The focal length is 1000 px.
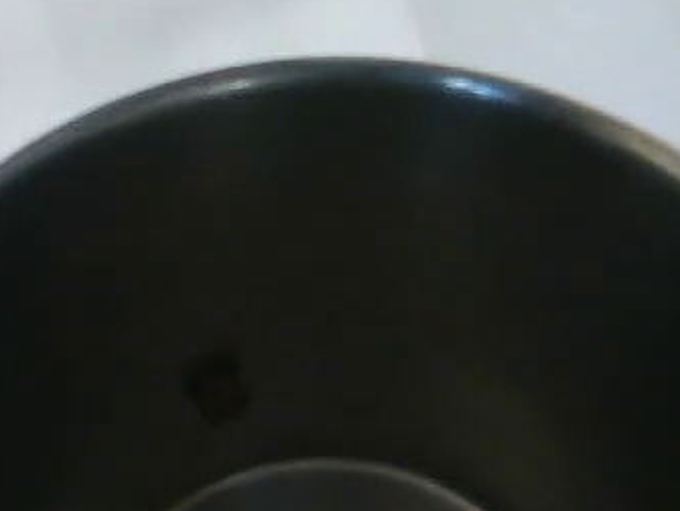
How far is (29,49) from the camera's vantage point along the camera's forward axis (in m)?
0.406

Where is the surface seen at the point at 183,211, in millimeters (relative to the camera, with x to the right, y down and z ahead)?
(-19, -5, 119)

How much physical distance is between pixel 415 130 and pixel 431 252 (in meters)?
0.017

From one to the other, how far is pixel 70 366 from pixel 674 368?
0.223ft

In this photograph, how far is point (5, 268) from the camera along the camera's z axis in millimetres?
106

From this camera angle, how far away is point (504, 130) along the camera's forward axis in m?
0.112

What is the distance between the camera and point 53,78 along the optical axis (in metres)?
0.407

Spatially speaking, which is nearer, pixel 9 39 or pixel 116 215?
pixel 116 215

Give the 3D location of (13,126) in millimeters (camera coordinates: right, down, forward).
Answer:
(-134, -53, 404)

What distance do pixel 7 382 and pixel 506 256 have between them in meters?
0.059

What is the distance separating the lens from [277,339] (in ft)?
0.448

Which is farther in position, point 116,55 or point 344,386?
point 116,55

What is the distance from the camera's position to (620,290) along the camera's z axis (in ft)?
0.369

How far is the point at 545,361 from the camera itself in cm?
12.5

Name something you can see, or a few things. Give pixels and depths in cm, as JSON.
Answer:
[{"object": "held mug", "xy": [352, 414], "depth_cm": 14.3}]

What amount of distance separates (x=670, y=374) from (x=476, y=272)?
2.6cm

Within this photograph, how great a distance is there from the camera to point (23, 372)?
0.112 metres

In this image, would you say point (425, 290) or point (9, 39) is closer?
point (425, 290)
